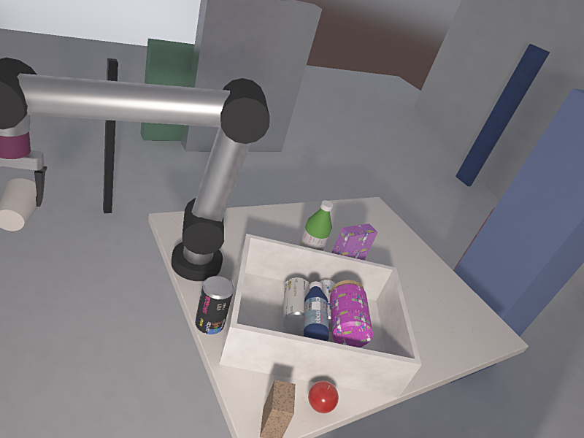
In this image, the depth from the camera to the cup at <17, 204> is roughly 36.3 inches.
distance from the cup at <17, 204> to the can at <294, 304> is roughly 24.9 inches
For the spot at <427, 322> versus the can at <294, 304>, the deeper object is the spot at <427, 322>.
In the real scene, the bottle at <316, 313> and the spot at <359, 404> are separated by 8.2 inches, point to point.
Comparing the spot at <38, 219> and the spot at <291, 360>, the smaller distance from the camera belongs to the spot at <291, 360>.
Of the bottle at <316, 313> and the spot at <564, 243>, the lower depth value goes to the bottle at <316, 313>.
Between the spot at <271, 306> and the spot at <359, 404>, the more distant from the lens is the spot at <271, 306>.
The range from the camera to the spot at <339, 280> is 45.6 inches.
